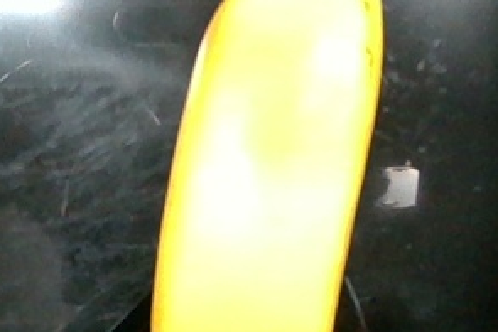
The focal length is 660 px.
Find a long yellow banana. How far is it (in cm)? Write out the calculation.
Position in the image: (282, 93)
Opposite edges: (169, 183), (354, 213)
Size in pixels = √((354 - 169)² + (213 - 183)²) = 187 px
Real size ≈ 3.3 cm
Distance from the camera = focal length × real size / size in pixels = 660 × 3.3 / 187 = 11.6 cm
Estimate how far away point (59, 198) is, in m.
0.151
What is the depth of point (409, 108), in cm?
15.1
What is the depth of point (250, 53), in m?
0.111
